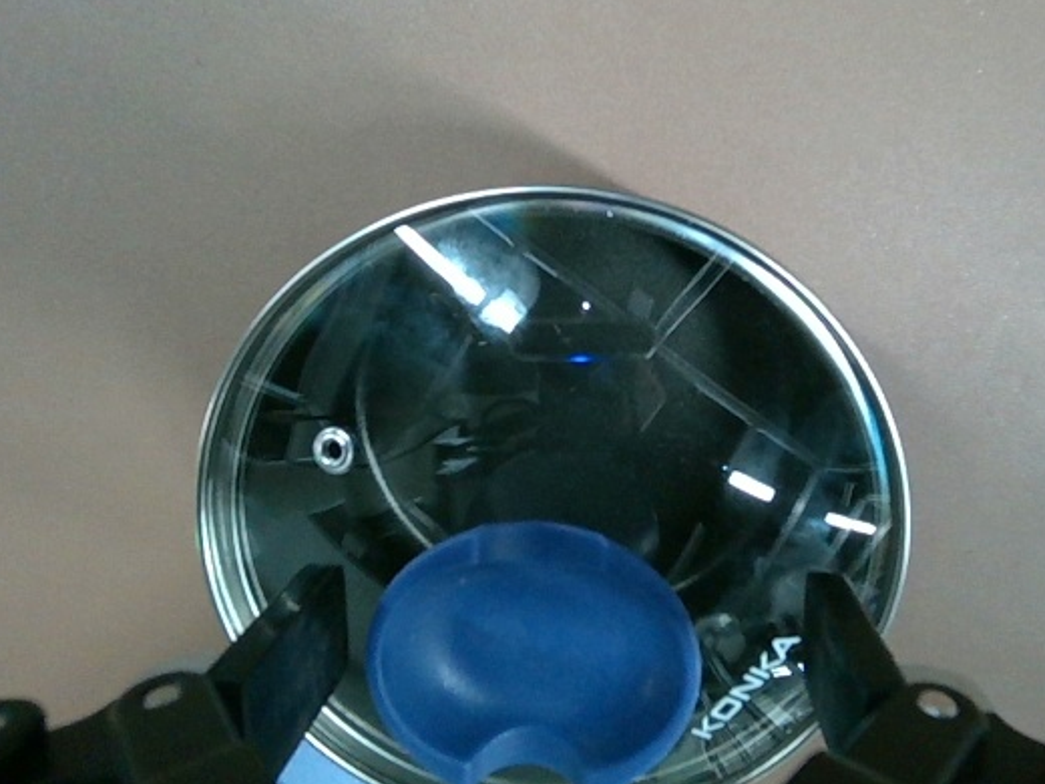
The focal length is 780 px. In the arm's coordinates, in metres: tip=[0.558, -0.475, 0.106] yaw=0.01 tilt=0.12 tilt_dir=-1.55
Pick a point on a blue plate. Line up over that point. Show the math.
Blue plate: at (531, 646)
Going straight down, the gripper lands at: (576, 616)
Offset right in the image ≈ -0.007 m
Offset up in the image ≈ 0.007 m (as if seen from straight overhead; perspective puts the point's pixel below the landing spot)
Image right, in the arm's axes = (cos(yaw), sin(yaw)) = (cos(0.01), sin(0.01)) = (1.000, 0.010)
Image up, in the arm's axes = (-sin(yaw), cos(yaw)) = (-0.010, 1.000)
Move = offset right * image right + offset up * image up = -0.007 * (1.000, 0.010) + 0.007 * (-0.010, 1.000) = (-0.007, 0.007) m
Target = tip + move = (0.558, -0.475) + (-0.007, 0.007) = (0.551, -0.468) m
Length of the move = sqrt((-0.007)^2 + 0.007^2) = 0.010 m
Lined up before moving (within 0.02 m)? 0.010 < 0.02, so yes
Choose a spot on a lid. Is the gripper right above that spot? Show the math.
Lid: at (585, 358)
Going straight down, the gripper lands at: (576, 616)
Offset right in the image ≈ -0.001 m
Offset up in the image ≈ 0.037 m
Image right, in the arm's axes = (cos(yaw), sin(yaw)) = (cos(0.01), sin(0.01)) = (1.000, 0.010)
Image up, in the arm's axes = (-sin(yaw), cos(yaw)) = (-0.010, 1.000)
Move = offset right * image right + offset up * image up = -0.001 * (1.000, 0.010) + 0.037 * (-0.010, 1.000) = (-0.001, 0.037) m
Target = tip + move = (0.558, -0.475) + (-0.001, 0.037) = (0.557, -0.438) m
Length of the move = sqrt((-0.001)^2 + 0.037^2) = 0.037 m
Lined up (within 0.02 m)? 0.037 >= 0.02, so no
